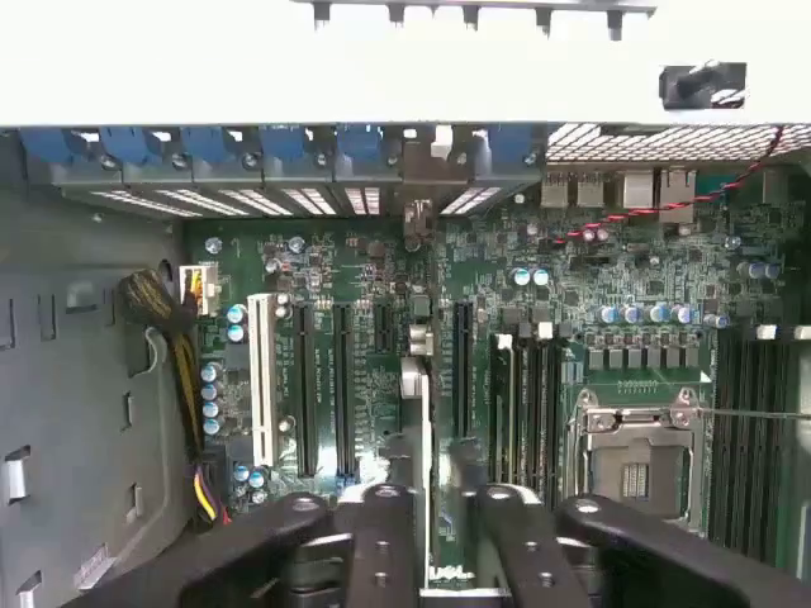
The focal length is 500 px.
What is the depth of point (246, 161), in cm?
14.3
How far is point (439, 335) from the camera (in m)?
0.256
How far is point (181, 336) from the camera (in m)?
0.231
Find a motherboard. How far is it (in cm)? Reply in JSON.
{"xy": [545, 347], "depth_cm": 25.7}
